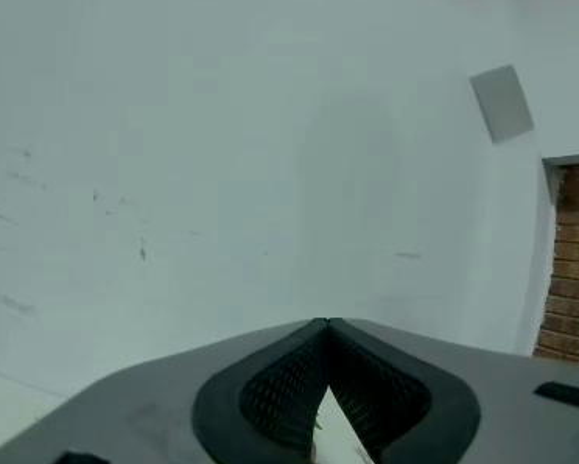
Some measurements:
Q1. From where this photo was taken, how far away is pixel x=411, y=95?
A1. 16.5 inches

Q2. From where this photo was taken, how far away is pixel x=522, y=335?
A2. 17.9 inches

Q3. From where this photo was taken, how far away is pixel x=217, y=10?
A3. 10.6 inches

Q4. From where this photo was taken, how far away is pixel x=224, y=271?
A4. 12.8 inches

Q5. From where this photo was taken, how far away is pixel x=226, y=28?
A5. 11.1 inches

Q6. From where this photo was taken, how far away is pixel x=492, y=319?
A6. 20.2 inches

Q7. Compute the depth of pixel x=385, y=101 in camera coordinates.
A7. 15.6 inches

